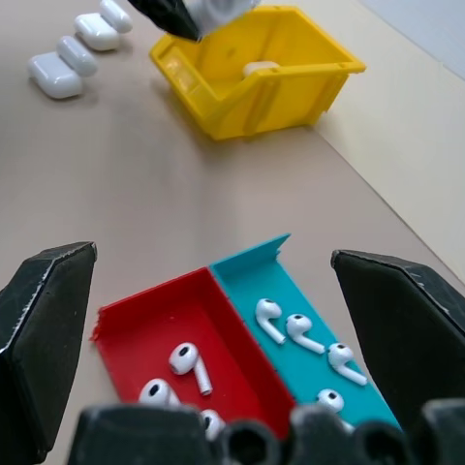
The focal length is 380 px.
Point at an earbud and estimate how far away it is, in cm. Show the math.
Pixel: (266, 309)
Edges: (266, 299), (272, 337)
Span in the image = sqrt((272 - 266)^2 + (337 - 299)^2) = 38 px
Real span ≈ 2.5 cm
Distance = focal length * real span / span in the image = 380 * 2.5 / 38 = 25.0 cm
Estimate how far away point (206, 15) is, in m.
0.24
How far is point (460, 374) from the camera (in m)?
0.06
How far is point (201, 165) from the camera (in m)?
0.34
